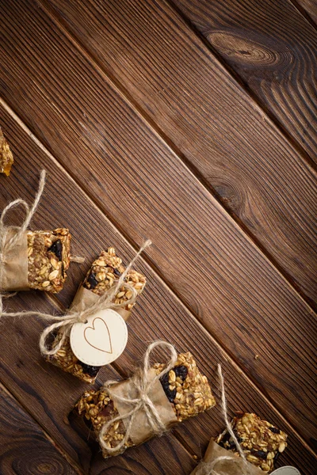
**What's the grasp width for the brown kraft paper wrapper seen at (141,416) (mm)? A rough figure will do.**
39

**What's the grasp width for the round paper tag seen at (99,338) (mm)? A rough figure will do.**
43

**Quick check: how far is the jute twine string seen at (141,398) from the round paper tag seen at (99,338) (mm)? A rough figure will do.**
53

